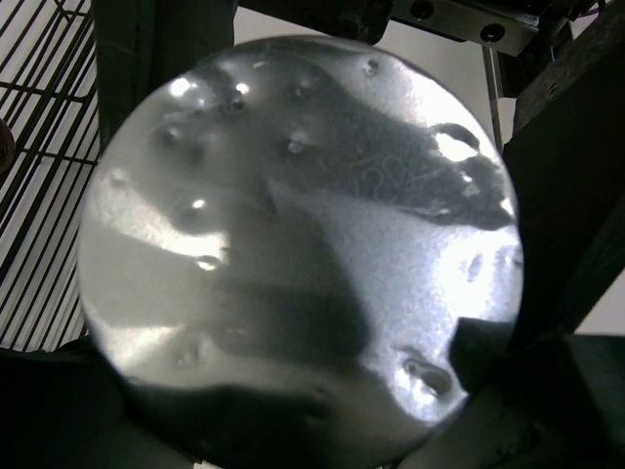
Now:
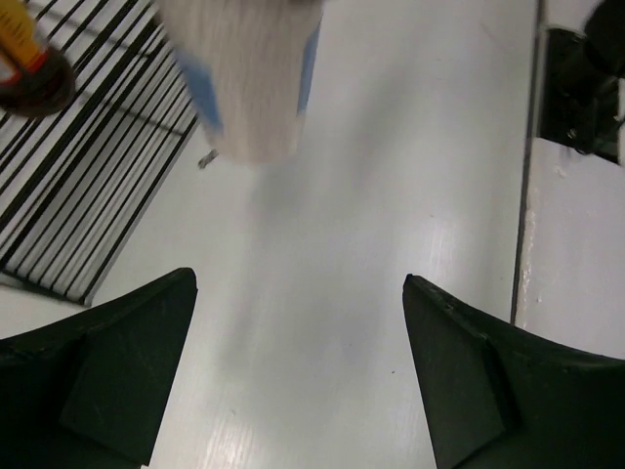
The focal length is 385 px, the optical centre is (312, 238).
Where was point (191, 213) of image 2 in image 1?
hidden
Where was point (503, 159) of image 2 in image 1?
hidden
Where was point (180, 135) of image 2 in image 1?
hidden
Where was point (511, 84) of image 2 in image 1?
[463, 51]
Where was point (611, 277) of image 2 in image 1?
hidden
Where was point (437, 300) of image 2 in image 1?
on the gripper
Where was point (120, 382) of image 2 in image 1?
on the gripper
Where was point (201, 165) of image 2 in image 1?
hidden
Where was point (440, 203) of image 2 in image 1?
hidden
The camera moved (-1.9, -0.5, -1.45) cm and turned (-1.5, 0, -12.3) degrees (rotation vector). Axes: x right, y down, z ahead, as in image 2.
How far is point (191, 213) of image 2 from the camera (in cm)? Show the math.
Same point in image 1: hidden, so can't triangulate
Depth ≈ 42.9 cm
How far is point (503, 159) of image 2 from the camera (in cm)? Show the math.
Same point in image 1: hidden, so can't triangulate
Depth ≈ 49.7 cm
